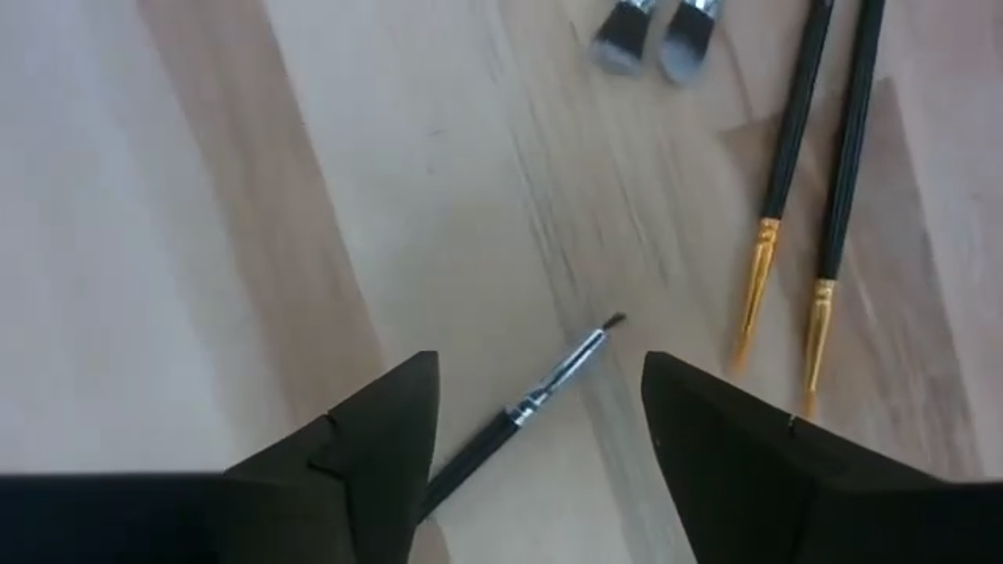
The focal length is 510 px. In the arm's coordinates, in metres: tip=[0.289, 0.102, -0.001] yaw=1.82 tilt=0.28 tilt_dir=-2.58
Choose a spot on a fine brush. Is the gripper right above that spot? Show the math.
Fine brush: pixel (513, 417)
Spot straight below the gripper: (551, 362)
Offset right in the picture ≈ -0.009 m
Offset up in the picture ≈ -0.013 m
Picture right, in the arm's axes = (cos(yaw), sin(yaw)) = (cos(1.82), sin(1.82)) = (-0.247, 0.969)
Picture up, in the arm's axes = (-sin(yaw), cos(yaw)) = (-0.969, -0.247)
Move = offset right × picture right + offset up × picture up = -0.009 × (-0.247, 0.969) + (-0.013) × (-0.969, -0.247) = (0.015, -0.006) m
New position = tip + move = (0.289, 0.102) + (0.015, -0.006) = (0.304, 0.096) m
Distance to move = √(0.015² + (-0.006)²) = 0.016 m
Lined up (within 0.02 m)? 0.016 < 0.02, so yes
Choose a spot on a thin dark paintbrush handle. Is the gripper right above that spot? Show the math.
Thin dark paintbrush handle: pixel (858, 85)
Spot straight below the gripper: (551, 362)
Offset right in the picture ≈ 0.069 m
Offset up in the picture ≈ 0.063 m
Picture right, in the arm's axes = (cos(yaw), sin(yaw)) = (cos(1.82), sin(1.82)) = (-0.247, 0.969)
Picture up, in the arm's axes = (-sin(yaw), cos(yaw)) = (-0.969, -0.247)
Move = offset right × picture right + offset up × picture up = 0.069 × (-0.247, 0.969) + 0.063 × (-0.969, -0.247) = (-0.078, 0.051) m
New position = tip + move = (0.289, 0.102) + (-0.078, 0.051) = (0.211, 0.153) m
Distance to move = √((-0.078)² + 0.051²) = 0.093 m
Lined up (within 0.02 m)? 0.093 ≥ 0.02, so no
